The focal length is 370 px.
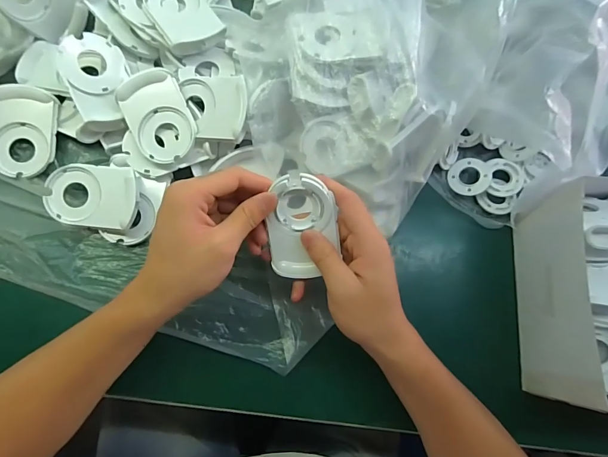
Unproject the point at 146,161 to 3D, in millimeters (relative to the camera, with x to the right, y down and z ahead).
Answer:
(-147, -63, 344)

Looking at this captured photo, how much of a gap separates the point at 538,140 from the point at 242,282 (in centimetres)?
30.0

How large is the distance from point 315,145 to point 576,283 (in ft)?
0.84

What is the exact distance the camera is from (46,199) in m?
0.34

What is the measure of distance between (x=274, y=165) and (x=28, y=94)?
24.0cm

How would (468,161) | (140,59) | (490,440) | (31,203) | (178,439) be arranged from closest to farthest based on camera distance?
1. (490,440)
2. (31,203)
3. (140,59)
4. (468,161)
5. (178,439)

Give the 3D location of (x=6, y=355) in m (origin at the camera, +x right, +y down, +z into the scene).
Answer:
(-0.253, 0.108, 0.314)

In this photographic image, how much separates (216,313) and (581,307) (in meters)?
0.32

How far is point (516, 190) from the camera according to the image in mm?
406

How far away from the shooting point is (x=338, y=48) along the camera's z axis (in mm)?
327

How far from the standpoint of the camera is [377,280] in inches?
10.66

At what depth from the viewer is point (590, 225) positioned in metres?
0.32

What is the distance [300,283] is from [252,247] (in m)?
0.05

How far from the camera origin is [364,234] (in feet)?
0.89

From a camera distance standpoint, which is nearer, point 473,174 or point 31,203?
point 31,203

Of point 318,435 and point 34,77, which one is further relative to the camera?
point 318,435

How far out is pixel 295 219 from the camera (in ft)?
0.97

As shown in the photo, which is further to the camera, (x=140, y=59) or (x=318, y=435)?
(x=318, y=435)

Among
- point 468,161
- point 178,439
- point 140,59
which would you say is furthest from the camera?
point 178,439

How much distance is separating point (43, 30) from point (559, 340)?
1.896 feet

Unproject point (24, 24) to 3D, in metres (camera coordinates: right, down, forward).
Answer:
(-0.269, -0.197, 0.355)

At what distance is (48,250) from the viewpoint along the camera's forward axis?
328 millimetres

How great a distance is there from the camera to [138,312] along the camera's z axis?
0.26 m
